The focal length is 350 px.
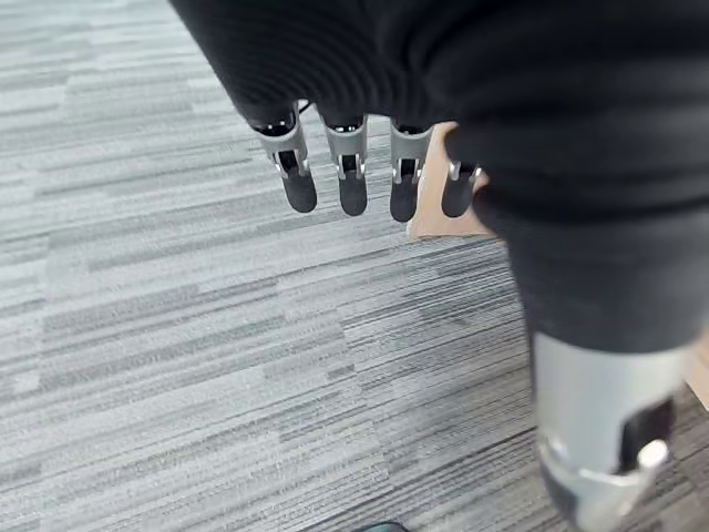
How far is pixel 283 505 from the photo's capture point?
0.379 metres

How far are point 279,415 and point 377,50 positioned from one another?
0.425m

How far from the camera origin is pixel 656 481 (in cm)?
48.6

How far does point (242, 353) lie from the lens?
46.0 centimetres

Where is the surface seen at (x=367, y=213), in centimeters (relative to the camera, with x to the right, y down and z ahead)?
(0.9, -12.8, 60.8)

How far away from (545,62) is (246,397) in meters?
0.453

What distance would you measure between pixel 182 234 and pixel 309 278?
21.6 centimetres

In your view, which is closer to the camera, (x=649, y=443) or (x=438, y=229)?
(x=649, y=443)

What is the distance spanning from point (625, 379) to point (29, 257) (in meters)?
0.682

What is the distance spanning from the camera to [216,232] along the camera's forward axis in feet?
1.832

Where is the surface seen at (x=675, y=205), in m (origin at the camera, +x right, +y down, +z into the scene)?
(0.045, -0.012, 0.050)

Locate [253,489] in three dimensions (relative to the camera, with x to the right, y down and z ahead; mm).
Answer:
(-120, 224, 385)

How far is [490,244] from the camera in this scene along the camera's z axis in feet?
1.964

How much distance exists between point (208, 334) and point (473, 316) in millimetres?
377

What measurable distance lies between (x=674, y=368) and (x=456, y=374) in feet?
1.400

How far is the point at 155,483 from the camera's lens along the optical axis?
379mm

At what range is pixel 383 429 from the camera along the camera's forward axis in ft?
1.398

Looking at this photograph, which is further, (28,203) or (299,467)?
(28,203)

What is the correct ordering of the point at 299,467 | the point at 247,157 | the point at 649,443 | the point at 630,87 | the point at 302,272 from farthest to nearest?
the point at 247,157
the point at 302,272
the point at 299,467
the point at 649,443
the point at 630,87

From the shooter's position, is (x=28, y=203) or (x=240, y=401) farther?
(x=28, y=203)

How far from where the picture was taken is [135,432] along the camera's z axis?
15.80 inches

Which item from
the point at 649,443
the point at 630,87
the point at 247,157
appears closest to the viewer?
the point at 630,87

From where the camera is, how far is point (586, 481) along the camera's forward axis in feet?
0.264
